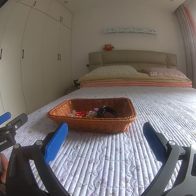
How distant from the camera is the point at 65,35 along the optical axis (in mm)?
1640

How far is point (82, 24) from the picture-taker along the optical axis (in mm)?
1703

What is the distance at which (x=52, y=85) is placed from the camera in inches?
58.59

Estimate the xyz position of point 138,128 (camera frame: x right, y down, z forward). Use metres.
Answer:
(0.126, 0.097, 0.267)

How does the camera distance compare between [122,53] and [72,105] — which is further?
[122,53]

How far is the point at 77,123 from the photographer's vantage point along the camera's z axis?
0.258 m

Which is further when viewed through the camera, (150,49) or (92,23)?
(92,23)

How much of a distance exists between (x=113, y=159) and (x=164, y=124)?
0.218 meters

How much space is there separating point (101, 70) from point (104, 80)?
0.553 feet

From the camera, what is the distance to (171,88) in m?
0.838

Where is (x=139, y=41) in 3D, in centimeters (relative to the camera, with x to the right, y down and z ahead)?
(83.2, -117.9, 154.1)

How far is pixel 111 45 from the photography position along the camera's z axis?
171.3cm

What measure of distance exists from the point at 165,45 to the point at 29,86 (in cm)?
260.9

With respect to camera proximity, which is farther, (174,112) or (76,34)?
(76,34)

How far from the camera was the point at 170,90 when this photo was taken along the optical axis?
749 mm

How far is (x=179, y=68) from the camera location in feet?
4.631

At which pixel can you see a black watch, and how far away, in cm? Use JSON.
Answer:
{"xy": [107, 112], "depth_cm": 33.5}

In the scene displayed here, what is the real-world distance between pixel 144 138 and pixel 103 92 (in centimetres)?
62.8
